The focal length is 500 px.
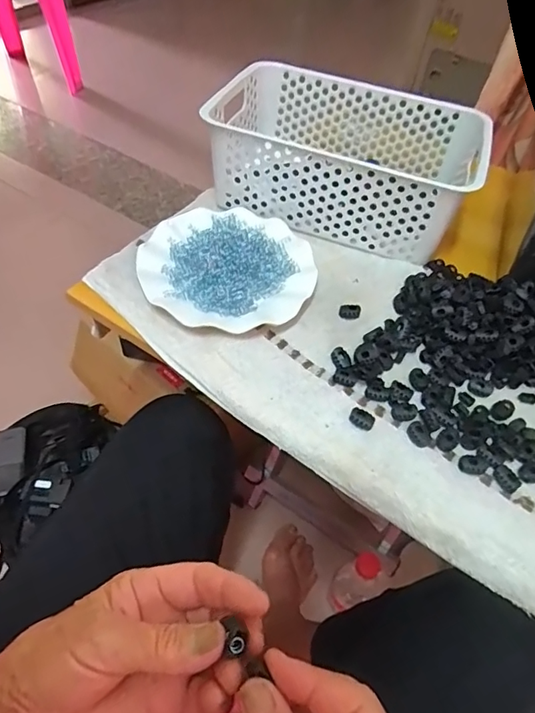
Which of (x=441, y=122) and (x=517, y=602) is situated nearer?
(x=517, y=602)

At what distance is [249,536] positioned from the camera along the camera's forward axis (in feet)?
2.940

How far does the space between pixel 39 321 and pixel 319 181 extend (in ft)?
4.623

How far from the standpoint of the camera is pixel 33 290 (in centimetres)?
167.5

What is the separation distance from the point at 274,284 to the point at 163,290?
0.376ft

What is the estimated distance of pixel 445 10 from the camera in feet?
5.934

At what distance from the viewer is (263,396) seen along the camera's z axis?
448 millimetres

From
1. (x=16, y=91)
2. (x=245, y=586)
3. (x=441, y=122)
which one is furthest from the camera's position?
(x=16, y=91)

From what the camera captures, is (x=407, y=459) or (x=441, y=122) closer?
(x=407, y=459)

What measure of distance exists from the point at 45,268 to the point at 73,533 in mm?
1411

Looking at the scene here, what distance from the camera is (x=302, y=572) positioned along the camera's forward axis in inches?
31.63

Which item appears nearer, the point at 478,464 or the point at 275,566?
the point at 478,464

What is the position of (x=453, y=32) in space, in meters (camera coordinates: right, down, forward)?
(0.656, -1.143, 1.766)

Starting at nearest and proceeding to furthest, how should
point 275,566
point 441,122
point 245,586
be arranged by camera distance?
1. point 245,586
2. point 441,122
3. point 275,566

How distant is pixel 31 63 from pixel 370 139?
7.041ft

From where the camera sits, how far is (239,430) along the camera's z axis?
994 millimetres

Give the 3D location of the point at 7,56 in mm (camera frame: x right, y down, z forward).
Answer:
(-1194, -1378, 2300)

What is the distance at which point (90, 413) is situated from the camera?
951 mm

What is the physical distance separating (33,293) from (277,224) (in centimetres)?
135.9

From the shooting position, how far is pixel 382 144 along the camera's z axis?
667 mm

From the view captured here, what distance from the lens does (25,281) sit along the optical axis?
1685mm

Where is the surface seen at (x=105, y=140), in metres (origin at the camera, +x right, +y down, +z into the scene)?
(-0.616, -0.824, 1.905)

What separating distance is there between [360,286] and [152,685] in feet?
1.364
